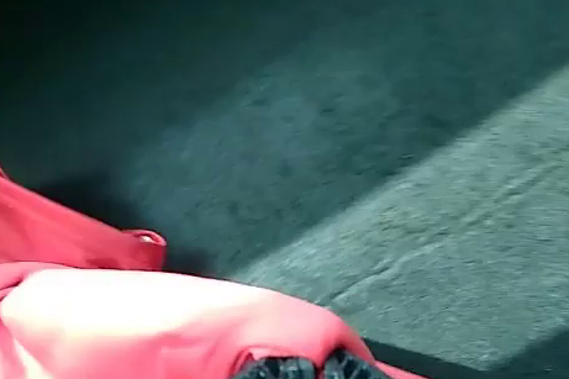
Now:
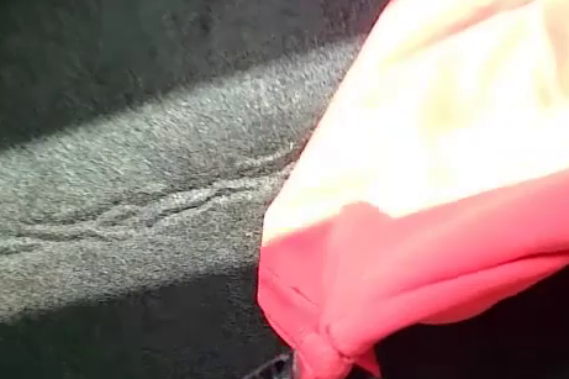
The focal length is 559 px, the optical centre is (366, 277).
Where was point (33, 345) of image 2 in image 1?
out of view
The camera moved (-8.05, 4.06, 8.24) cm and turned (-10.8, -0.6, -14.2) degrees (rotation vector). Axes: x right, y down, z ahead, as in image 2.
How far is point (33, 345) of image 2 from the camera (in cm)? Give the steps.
Match in image 1: out of view, so can't triangulate
Estimated depth ≈ 24.8 cm
